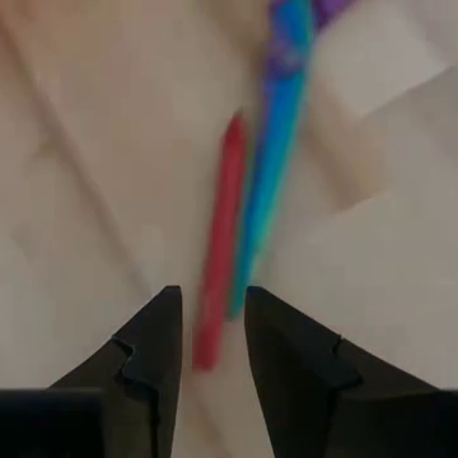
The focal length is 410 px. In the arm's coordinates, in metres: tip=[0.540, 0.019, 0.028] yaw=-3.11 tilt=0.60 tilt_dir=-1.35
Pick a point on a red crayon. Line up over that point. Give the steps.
Red crayon: at (215, 239)
Going straight down, the gripper lands at: (219, 306)
Gap right in the image ≈ -0.001 m
Gap up in the image ≈ 0.022 m
Image right, in the arm's axes = (cos(yaw), sin(yaw)) = (cos(-3.11), sin(-3.11)) = (-1.000, -0.032)
Image up, in the arm's axes = (-sin(yaw), cos(yaw)) = (0.032, -1.000)
Move = gap right · image right + gap up · image up = -0.001 · (-1.000, -0.032) + 0.022 · (0.032, -1.000) = (0.002, -0.022) m
Target = tip + move = (0.540, 0.019) + (0.002, -0.022) = (0.542, -0.003) m
Distance to move = √(0.002² + (-0.022)²) = 0.022 m
Already lined up (within 0.02 m)? 0.022 ≥ 0.02, so no
